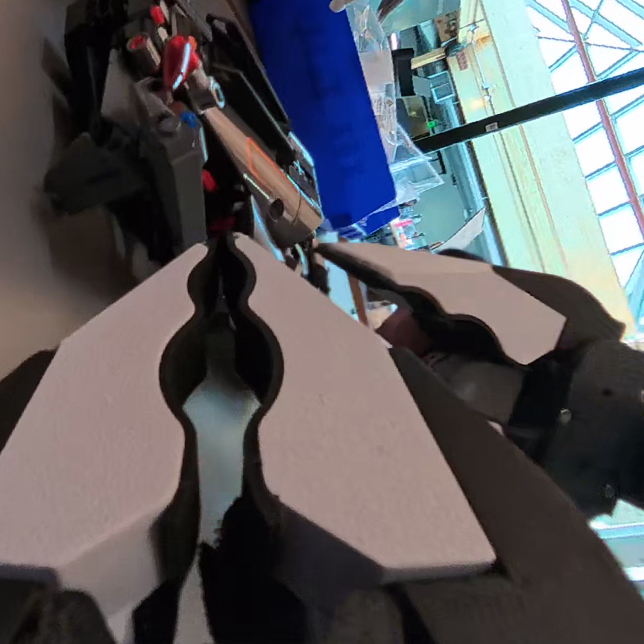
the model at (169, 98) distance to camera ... 157 mm.
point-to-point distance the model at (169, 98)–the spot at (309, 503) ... 129 mm.
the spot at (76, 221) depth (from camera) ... 172 mm.
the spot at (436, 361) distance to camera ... 243 mm.
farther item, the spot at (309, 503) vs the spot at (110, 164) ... The spot at (110, 164).
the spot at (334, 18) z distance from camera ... 619 mm.
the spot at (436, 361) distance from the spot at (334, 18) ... 514 mm.
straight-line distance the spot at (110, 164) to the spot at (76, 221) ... 30 mm.
